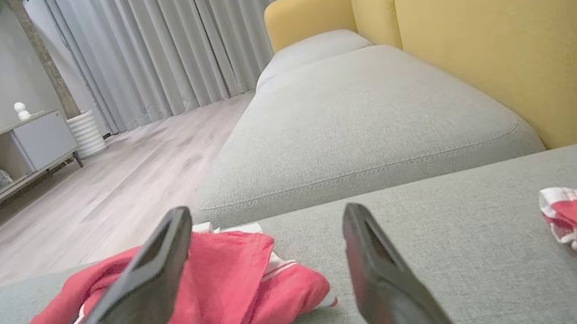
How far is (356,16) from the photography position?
241.0cm

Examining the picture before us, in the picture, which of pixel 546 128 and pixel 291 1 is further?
pixel 291 1

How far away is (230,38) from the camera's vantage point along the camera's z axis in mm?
3486

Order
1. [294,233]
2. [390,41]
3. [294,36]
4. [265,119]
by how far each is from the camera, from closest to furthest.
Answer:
1. [294,233]
2. [265,119]
3. [390,41]
4. [294,36]

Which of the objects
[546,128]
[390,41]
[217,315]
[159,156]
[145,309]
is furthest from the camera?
[159,156]

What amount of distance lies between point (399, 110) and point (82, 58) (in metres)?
3.78

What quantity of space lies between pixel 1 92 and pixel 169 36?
4.847 ft

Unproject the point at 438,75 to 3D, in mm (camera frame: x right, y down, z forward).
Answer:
(319, -183, 839)

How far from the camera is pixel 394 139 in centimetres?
57.6

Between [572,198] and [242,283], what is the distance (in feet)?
0.71

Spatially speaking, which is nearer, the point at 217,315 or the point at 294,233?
the point at 217,315

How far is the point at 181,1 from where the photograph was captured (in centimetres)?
339.4

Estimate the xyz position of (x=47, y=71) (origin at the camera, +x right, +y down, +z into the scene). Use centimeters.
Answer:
(-194.8, -73.8, 294.3)

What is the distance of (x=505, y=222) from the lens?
29.1 centimetres

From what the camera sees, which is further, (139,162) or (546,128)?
(139,162)

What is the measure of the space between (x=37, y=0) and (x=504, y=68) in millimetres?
4005

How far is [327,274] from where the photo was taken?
0.932ft

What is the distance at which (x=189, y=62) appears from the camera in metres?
3.57

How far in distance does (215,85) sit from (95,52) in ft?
3.93

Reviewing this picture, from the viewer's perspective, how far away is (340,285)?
0.27 m

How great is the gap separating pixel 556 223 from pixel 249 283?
0.20 meters

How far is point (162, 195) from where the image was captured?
169.6 centimetres

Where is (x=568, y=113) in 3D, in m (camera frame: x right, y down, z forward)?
(0.373, -0.064, 0.525)
